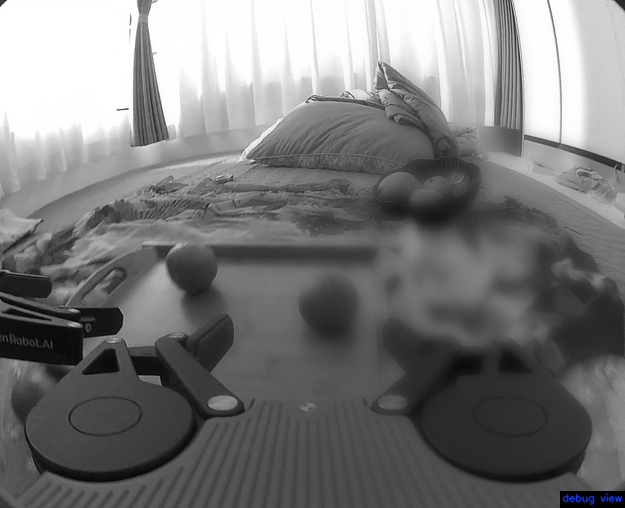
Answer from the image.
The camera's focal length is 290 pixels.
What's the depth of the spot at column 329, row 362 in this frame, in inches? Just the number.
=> 8.6
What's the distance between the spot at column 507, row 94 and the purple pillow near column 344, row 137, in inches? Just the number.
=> 47.5
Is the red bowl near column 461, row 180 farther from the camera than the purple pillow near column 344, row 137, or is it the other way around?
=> purple pillow
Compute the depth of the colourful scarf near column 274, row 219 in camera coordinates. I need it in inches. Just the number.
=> 20.4
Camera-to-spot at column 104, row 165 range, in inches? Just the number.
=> 52.5
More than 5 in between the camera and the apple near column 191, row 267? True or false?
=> true
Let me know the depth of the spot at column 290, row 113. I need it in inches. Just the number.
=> 42.0
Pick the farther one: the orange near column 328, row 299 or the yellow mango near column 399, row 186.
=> yellow mango
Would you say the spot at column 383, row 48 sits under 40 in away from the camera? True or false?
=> false
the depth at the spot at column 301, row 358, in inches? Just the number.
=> 8.8
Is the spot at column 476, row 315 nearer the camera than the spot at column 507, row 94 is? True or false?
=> true
